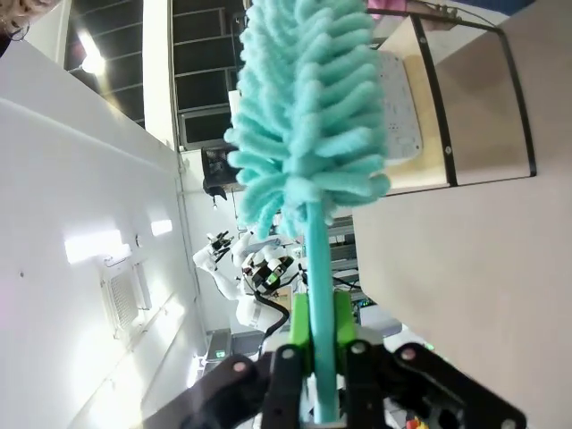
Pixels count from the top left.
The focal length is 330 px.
How far away does the point at (455, 85) sit from the point where this was shot? Depth: 1.4 ft.
How far away does the point at (149, 242) sit from the point where this was shot? Depth: 13.1 ft.
How far away does the point at (112, 83) sit from the point where this was shot? Depth: 15.2 ft.
How far away does the point at (516, 27) sit from the point where this was shot? Depth: 0.9 ft.
How far away does the point at (335, 53) sit from the point where this was shot? Depth: 0.4 ft.
How far away does the point at (15, 290) sit from the point where this was shot? Depth: 4.7 ft.
How far does the camera sit from the point at (227, 53)? Looks like 16.8 ft.
